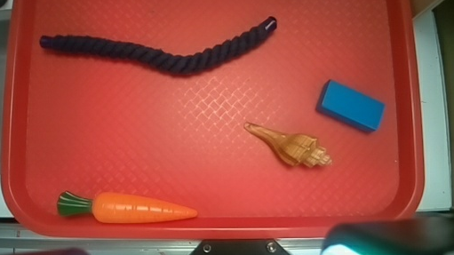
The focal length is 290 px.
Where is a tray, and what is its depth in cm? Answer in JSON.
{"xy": [27, 79], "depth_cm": 28.4}
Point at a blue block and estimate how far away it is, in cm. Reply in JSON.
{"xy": [352, 106], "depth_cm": 27.7}
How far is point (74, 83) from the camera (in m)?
0.28
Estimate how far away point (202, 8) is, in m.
0.29
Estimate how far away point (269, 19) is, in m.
0.28
